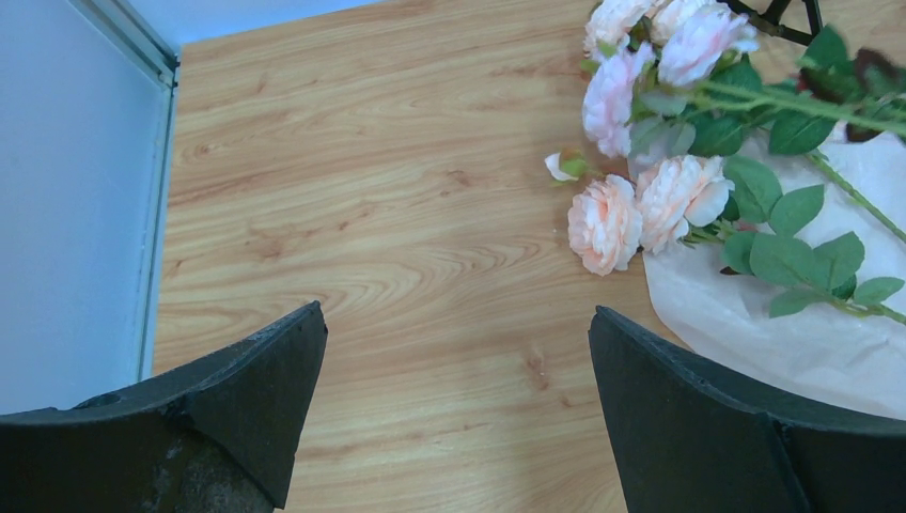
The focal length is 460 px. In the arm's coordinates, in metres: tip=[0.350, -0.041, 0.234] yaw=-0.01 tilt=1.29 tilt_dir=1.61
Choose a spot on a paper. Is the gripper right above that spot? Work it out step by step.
Paper: pixel (828, 355)
Spot straight below the gripper: (499, 395)
Offset right in the image ≈ 0.237 m
Offset up in the image ≈ 0.025 m
Image right, in the arm's axes = (cos(yaw), sin(yaw)) = (cos(-0.01), sin(-0.01)) = (1.000, -0.010)
Image up, in the arm's axes = (-sin(yaw), cos(yaw)) = (0.010, 1.000)
Move = offset right * image right + offset up * image up = 0.237 * (1.000, -0.010) + 0.025 * (0.010, 1.000) = (0.237, 0.023) m
New position = tip + move = (0.350, -0.041) + (0.237, 0.023) = (0.587, -0.018) m
Distance to move = sqrt(0.237^2 + 0.023^2) = 0.238 m
Lined up (within 0.02 m)? 0.238 >= 0.02, so no
